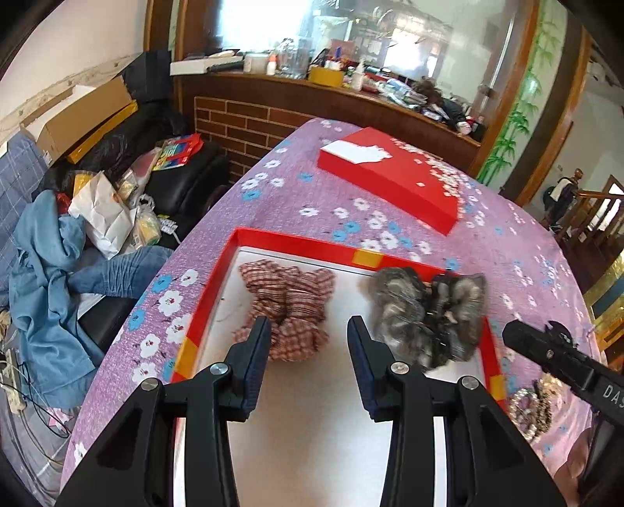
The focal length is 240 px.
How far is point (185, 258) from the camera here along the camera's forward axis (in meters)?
0.208

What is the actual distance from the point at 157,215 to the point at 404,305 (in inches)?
31.17

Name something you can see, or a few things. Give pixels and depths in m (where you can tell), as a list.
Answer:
- cluttered sofa [51, 249]
- open red box [312, 243]: 0.215 m
- red plaid scrunchie [288, 307]: 0.161 m
- grey fuzzy scrunchie [424, 307]: 0.170 m

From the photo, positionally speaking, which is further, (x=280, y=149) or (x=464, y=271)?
(x=280, y=149)

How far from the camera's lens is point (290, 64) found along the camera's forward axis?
0.562 meters

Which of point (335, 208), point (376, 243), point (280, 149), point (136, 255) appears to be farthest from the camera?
point (136, 255)

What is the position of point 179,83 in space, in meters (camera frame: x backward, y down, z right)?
(-0.710, -0.770, -0.570)

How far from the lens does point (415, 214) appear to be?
1.072 feet

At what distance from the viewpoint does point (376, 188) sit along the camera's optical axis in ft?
1.103

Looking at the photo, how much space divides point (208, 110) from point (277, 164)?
2.359 ft

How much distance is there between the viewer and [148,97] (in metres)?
0.642

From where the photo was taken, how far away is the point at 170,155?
0.714 meters

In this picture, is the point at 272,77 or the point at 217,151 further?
the point at 217,151

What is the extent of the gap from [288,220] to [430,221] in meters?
0.209

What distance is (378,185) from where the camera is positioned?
33.2cm

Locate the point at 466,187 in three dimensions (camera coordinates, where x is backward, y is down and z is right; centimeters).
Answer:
(-47.8, -17.9, 38.3)

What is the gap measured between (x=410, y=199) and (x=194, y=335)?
316 millimetres

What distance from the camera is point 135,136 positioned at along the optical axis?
0.576 metres
